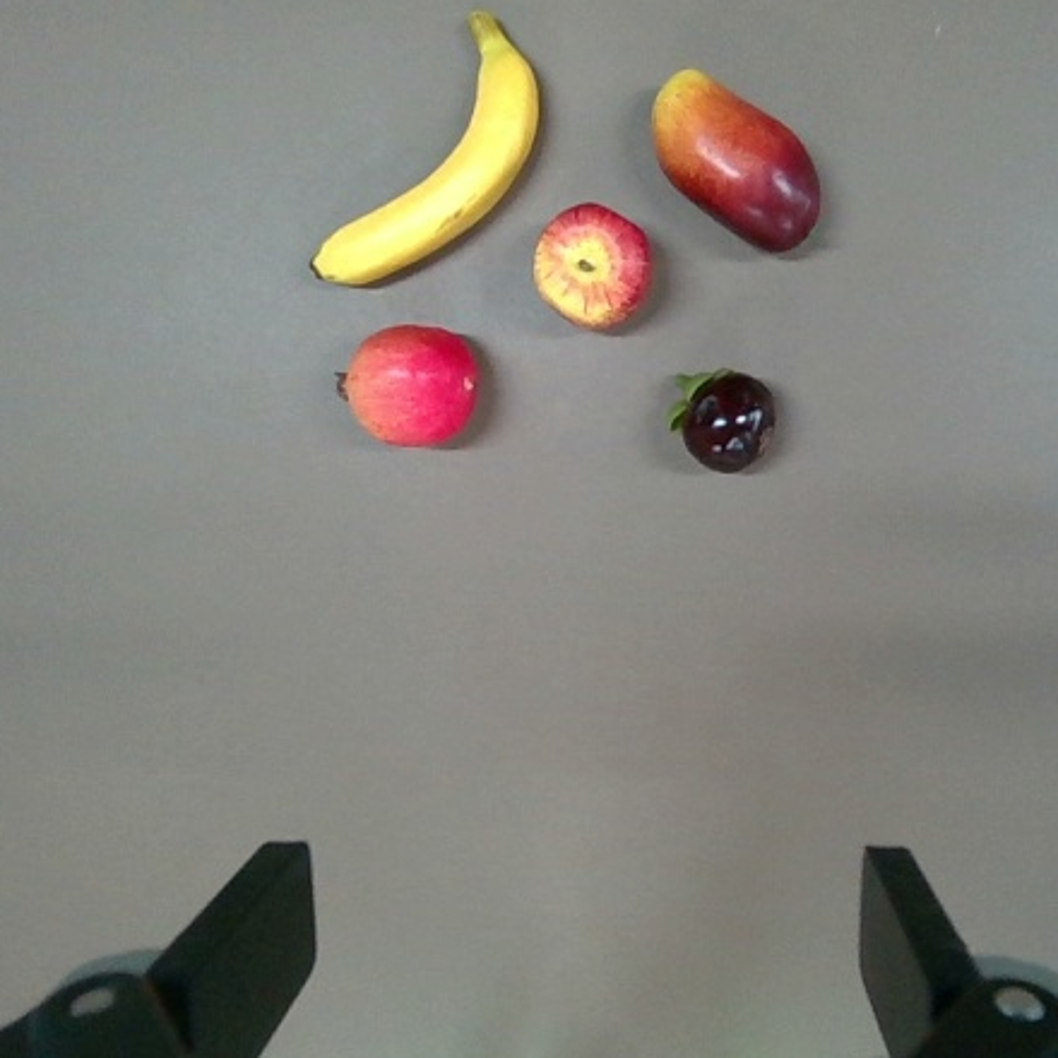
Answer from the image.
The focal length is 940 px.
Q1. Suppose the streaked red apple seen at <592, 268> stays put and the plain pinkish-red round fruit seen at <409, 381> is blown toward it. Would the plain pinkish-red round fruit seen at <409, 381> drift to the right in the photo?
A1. Yes

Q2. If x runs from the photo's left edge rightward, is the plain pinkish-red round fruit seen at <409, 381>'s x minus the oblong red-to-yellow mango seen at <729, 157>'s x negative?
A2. Yes

